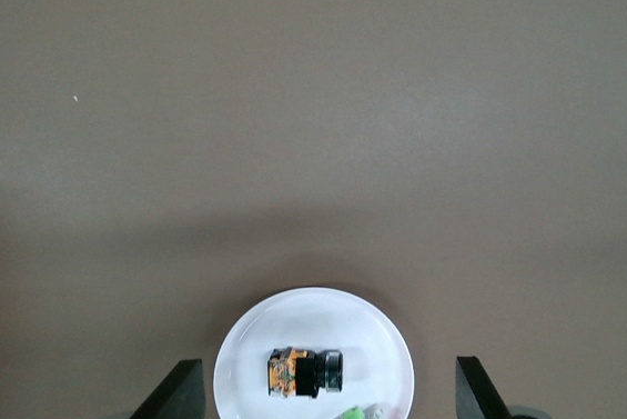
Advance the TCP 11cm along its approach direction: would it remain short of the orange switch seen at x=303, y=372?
yes

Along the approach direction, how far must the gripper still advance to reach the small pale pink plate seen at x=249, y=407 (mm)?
229mm more.

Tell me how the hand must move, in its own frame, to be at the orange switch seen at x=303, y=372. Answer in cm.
It's 3cm to the left, 11cm down and 20cm forward in the gripper's frame.

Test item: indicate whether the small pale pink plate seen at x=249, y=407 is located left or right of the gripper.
The answer is left.

